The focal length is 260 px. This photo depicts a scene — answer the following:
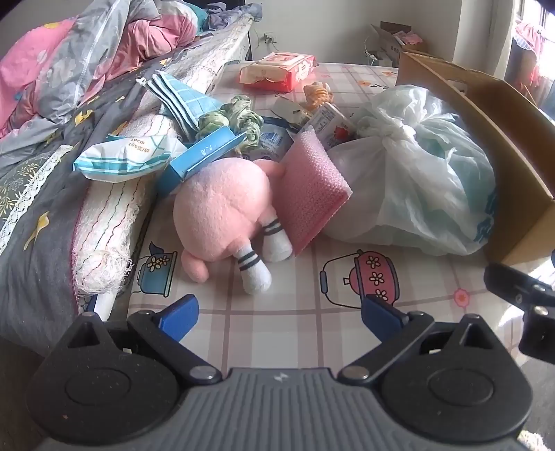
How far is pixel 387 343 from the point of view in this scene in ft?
0.24

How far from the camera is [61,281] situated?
17.0 centimetres

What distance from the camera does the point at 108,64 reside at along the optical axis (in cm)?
59.9

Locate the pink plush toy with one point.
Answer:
[222,212]

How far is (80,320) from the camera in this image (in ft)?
0.24

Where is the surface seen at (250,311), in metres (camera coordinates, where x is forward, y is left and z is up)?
(0.220, 0.026, -0.066)

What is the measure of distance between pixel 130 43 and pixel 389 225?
1119mm

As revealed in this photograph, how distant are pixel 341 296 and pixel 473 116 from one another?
25.9cm

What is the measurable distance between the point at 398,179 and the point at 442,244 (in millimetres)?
70

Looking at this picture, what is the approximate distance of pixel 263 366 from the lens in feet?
0.63

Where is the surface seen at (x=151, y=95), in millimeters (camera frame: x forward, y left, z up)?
(462, 287, 316)

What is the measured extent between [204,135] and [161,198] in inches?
3.91

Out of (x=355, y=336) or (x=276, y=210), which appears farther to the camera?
(x=276, y=210)

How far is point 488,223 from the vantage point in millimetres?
187

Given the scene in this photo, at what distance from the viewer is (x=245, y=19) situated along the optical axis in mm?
1126

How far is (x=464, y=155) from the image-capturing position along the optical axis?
188mm

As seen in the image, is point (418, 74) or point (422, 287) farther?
point (418, 74)

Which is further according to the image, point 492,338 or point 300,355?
point 300,355
